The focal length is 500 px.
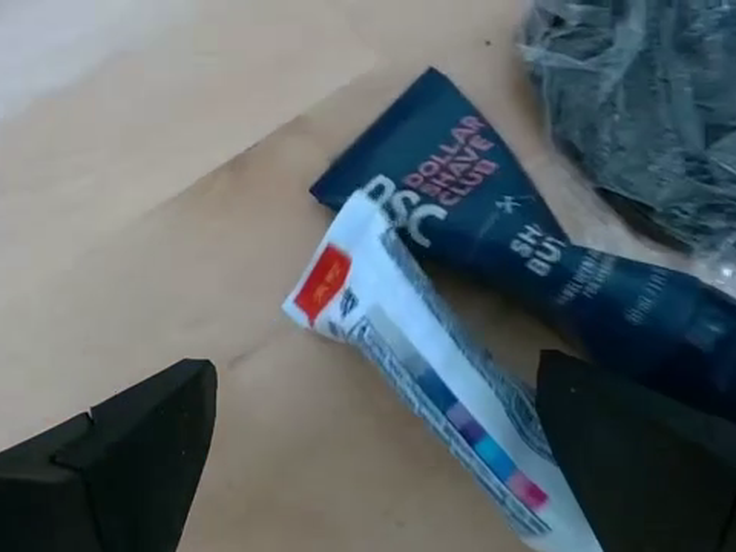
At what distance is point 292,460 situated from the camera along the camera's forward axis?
0.11 metres

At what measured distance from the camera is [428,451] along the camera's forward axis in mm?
115

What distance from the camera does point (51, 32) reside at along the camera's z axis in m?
0.13

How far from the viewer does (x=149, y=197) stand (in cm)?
12.4

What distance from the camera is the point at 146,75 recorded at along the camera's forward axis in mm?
132

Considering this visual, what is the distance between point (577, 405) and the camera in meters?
0.09

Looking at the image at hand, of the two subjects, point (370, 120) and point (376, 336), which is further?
point (370, 120)

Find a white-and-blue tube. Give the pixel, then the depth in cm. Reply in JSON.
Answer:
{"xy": [425, 368], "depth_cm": 9.8}

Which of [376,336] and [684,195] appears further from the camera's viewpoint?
[684,195]

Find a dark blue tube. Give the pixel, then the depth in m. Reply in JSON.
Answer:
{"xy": [555, 262], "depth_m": 0.096}

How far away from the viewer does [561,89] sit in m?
0.13

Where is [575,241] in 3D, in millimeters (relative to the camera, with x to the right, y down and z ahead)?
(52, -9, 129)

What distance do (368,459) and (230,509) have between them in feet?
0.11

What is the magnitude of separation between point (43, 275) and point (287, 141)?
70 mm

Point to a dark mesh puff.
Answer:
[678, 124]

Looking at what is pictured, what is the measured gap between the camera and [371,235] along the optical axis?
0.10m

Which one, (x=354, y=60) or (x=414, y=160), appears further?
(x=354, y=60)

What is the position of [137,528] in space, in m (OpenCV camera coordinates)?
(-0.033, 0.037, 0.068)

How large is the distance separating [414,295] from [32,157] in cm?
10.6
